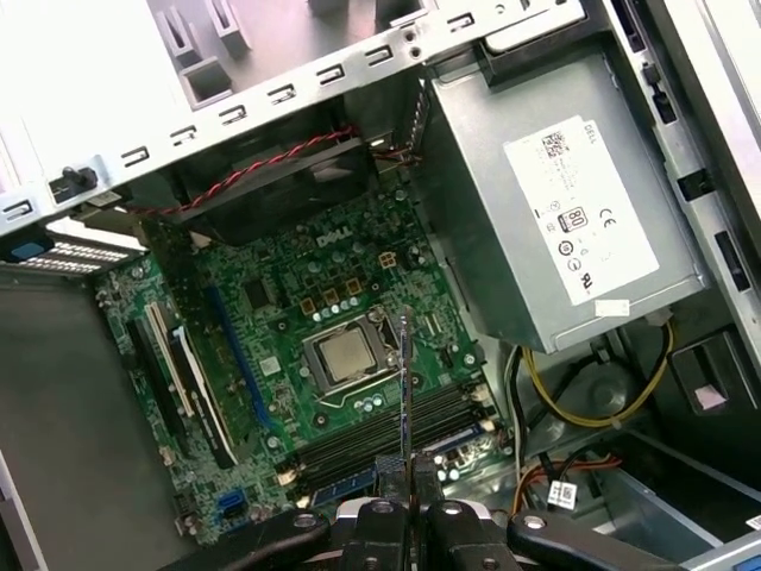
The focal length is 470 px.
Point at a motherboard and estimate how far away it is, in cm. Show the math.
Pixel: (257, 345)
Endpoints: (136, 392), (456, 309)
Span in the image = √((456 − 136)² + (392 − 309)²) = 331 px
True span ≈ 24.5 cm
Depth = focal length × true span ÷ span in the image = 470 × 24.5 ÷ 331 = 34.8 cm
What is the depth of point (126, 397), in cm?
33.9
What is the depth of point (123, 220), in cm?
26.9
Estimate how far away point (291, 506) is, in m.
0.345
